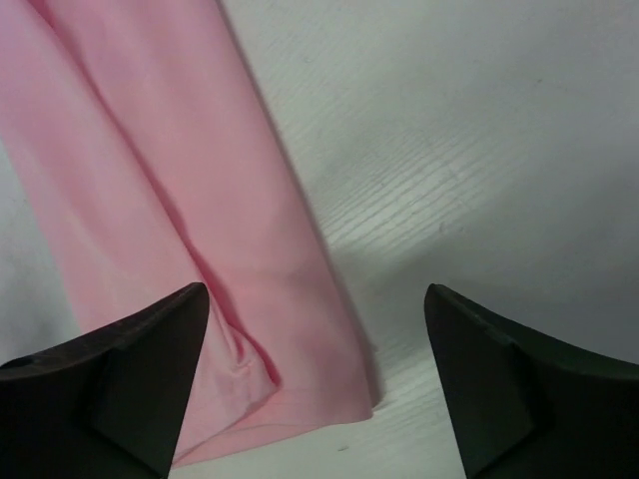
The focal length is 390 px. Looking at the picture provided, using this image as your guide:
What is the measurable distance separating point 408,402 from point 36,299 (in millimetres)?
295

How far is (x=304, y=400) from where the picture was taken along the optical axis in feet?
0.648

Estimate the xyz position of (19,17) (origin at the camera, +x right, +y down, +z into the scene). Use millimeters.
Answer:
(-217, -161, 284)

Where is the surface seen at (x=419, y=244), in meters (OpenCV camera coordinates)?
(0.044, 0.003, 0.168)

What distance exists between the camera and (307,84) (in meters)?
0.185

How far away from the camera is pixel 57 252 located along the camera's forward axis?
0.945 ft

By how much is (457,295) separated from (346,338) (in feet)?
0.239

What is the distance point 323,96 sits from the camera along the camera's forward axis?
0.182 metres

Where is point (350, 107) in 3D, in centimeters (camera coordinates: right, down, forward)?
(1.5, -5.9, 17.7)

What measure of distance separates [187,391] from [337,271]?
0.086 metres

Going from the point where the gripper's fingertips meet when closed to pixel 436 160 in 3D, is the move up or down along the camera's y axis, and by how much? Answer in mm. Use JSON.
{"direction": "up", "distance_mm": 51}

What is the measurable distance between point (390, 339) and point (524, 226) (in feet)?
0.243

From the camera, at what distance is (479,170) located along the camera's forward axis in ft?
0.509

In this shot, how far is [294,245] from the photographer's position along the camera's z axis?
19.5 centimetres

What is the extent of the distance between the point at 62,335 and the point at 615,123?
35.7 cm

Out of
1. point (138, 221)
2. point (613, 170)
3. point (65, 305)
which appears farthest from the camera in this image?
point (65, 305)

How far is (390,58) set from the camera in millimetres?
167

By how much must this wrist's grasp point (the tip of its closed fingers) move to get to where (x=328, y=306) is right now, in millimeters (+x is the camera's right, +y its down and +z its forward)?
(8, 14, 39)

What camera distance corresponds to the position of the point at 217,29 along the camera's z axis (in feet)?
0.671

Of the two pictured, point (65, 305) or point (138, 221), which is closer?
point (138, 221)

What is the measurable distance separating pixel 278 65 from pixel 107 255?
0.169 m

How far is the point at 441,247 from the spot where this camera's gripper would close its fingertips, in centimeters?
5.9

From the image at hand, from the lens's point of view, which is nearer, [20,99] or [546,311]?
[546,311]

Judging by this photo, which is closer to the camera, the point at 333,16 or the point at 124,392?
the point at 124,392

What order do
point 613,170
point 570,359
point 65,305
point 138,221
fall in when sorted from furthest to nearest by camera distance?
point 65,305
point 138,221
point 613,170
point 570,359

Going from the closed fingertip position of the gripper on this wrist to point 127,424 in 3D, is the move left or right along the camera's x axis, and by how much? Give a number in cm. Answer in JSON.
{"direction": "left", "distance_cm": 4.1}

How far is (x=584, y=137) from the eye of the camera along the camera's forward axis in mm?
138
